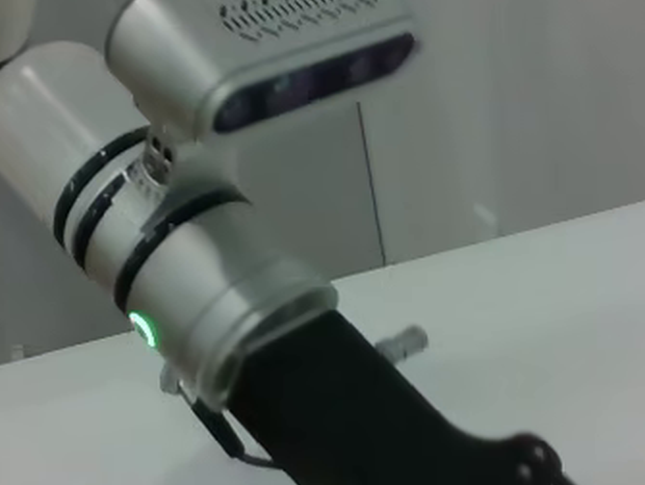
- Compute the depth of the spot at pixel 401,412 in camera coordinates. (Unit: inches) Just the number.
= 14
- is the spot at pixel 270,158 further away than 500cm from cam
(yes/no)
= No
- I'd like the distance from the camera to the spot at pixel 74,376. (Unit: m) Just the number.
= 0.69
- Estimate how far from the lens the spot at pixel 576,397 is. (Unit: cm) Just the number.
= 58
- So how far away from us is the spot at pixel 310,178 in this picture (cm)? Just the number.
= 222
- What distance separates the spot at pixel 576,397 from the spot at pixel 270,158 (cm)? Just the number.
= 164
